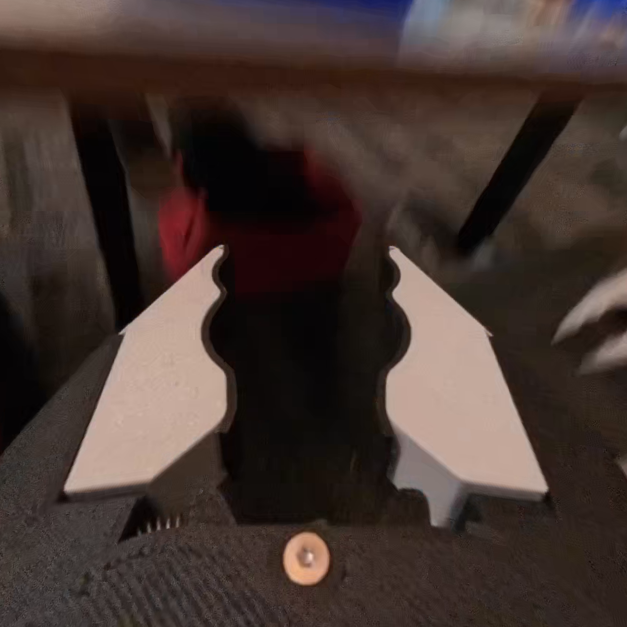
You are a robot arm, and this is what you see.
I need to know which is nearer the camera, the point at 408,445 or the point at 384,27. point at 408,445
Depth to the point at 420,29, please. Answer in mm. 238
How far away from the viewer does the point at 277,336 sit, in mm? 977
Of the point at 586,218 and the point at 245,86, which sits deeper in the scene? point at 586,218
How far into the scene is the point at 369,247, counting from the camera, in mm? 1269
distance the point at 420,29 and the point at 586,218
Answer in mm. 1787
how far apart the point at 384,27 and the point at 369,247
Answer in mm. 1060
